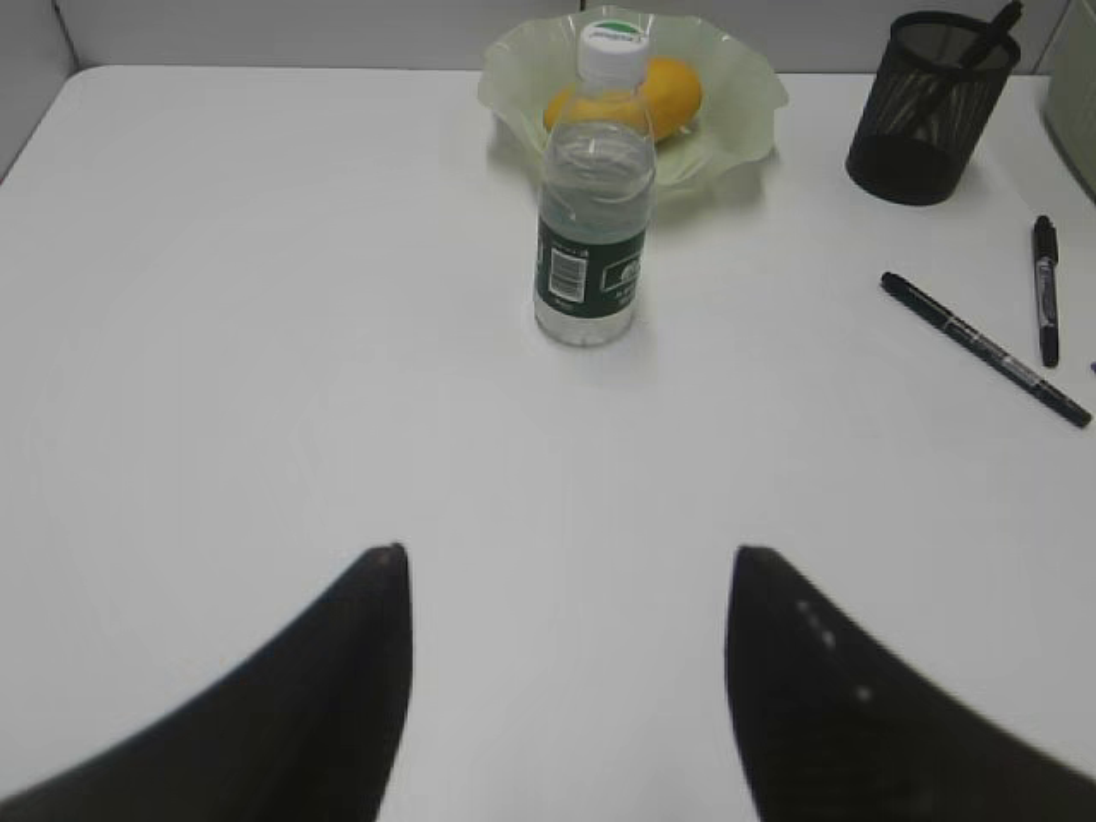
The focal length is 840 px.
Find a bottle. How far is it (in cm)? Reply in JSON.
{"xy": [600, 154], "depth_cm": 40.0}
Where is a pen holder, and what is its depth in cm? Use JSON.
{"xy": [930, 107], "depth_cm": 54.6}
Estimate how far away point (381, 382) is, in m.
0.460
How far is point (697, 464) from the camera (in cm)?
43.2
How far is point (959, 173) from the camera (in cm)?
58.7
